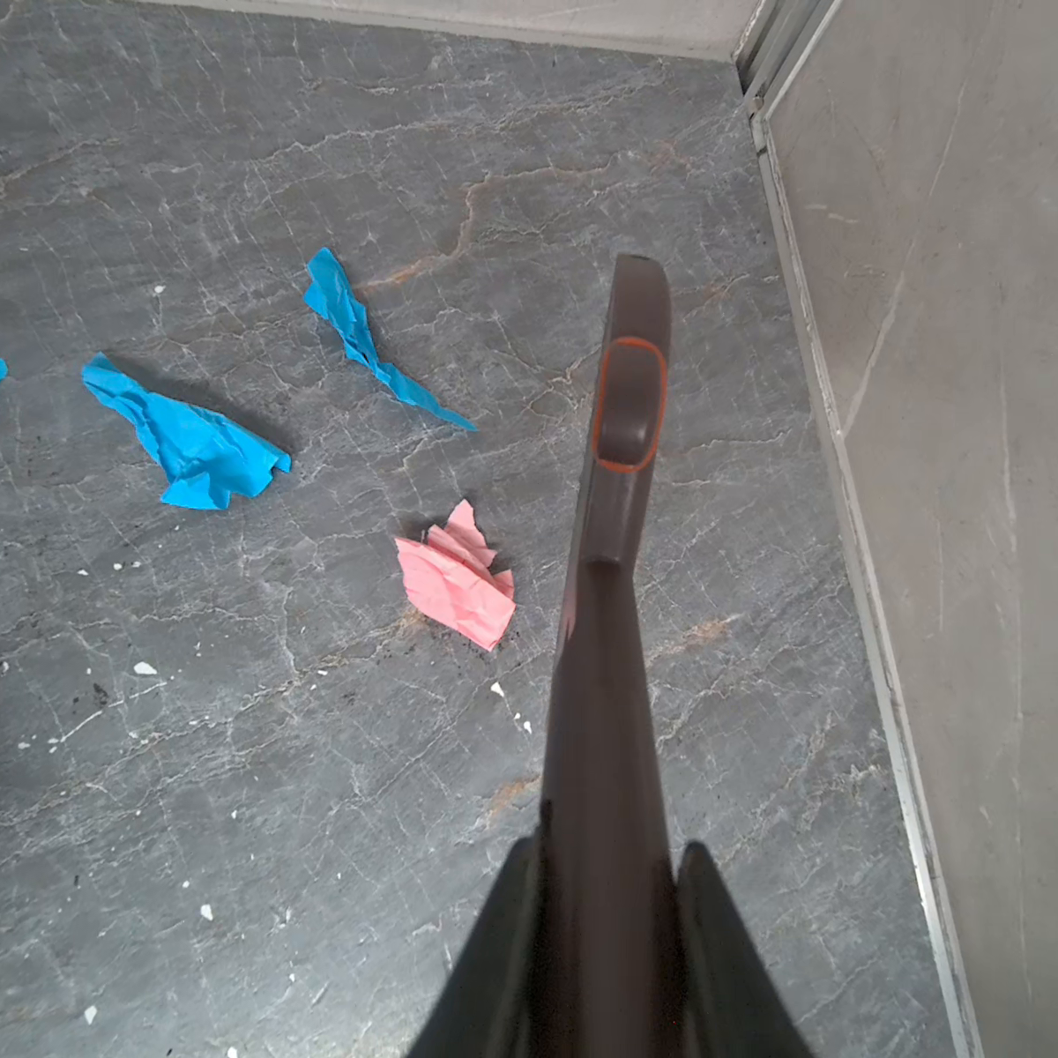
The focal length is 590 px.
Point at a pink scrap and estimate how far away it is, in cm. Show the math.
Pixel: (455, 589)
Edges: (427, 531), (495, 644)
Apparent size = √((495 − 427)² + (644 − 531)²) = 132 px
Real size ≈ 6.5 cm
Distance = focal length × real size / apparent size = 590 × 6.5 / 132 = 29.1 cm
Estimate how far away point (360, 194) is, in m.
0.339
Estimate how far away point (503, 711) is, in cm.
31.0
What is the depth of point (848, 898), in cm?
34.1
